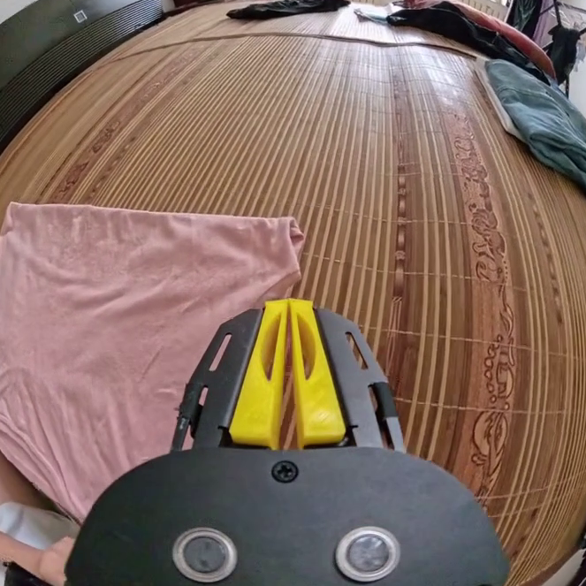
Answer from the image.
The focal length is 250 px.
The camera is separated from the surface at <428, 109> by 316 mm.
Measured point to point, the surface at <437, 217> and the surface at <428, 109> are 245 mm apart.
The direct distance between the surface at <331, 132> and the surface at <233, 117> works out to 167 mm.
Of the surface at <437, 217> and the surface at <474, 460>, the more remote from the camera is the surface at <437, 217>.
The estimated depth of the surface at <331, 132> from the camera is 319 mm.
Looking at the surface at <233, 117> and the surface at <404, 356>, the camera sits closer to the surface at <404, 356>.
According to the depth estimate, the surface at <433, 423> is 179 mm from the camera.
